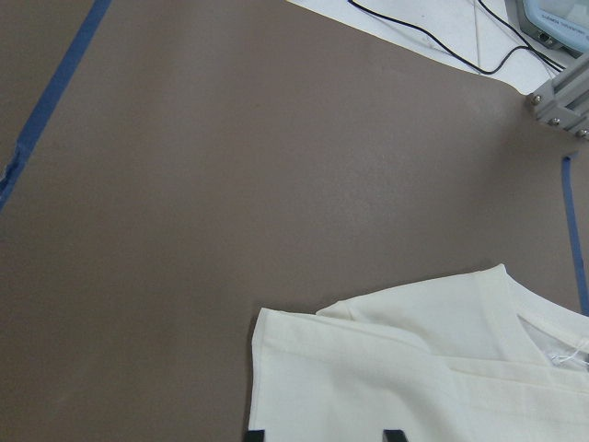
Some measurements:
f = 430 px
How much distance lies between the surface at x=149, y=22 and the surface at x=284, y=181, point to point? Approx. 5.9 inches.
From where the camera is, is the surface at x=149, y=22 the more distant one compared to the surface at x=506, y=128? No.
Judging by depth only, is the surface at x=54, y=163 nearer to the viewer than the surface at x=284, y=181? Yes.
